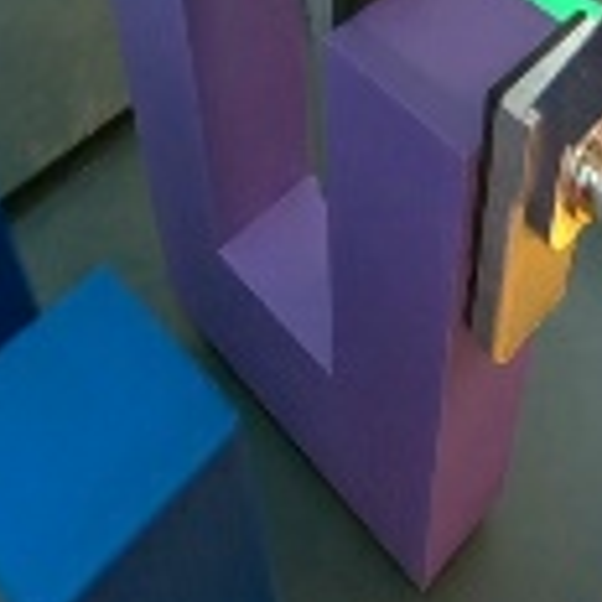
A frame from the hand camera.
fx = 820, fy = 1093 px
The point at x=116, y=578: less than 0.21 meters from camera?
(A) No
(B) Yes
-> (B)
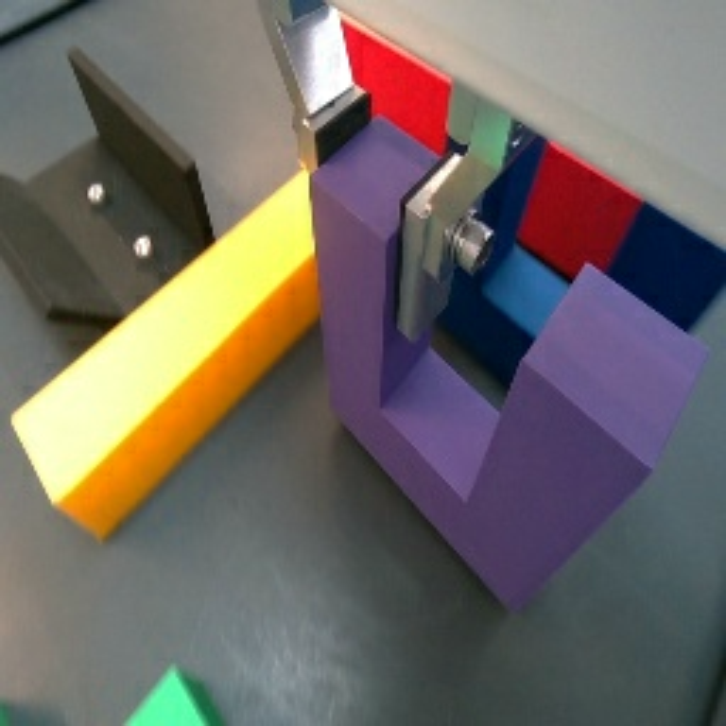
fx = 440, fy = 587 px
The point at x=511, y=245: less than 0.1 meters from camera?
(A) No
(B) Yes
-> (A)
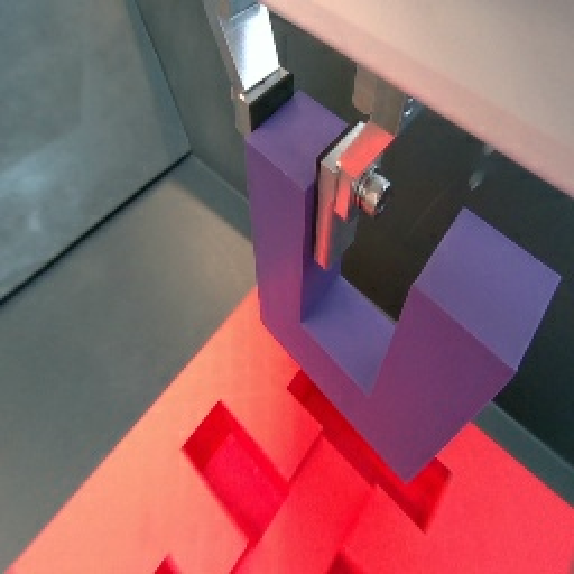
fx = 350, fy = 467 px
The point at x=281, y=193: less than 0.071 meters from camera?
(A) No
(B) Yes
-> (A)
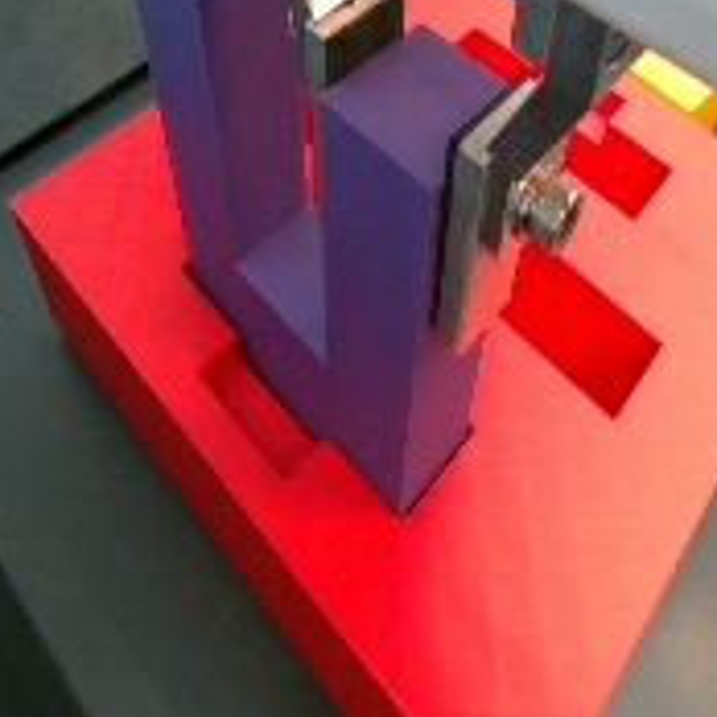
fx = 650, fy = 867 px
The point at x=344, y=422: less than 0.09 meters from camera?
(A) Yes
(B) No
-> (B)
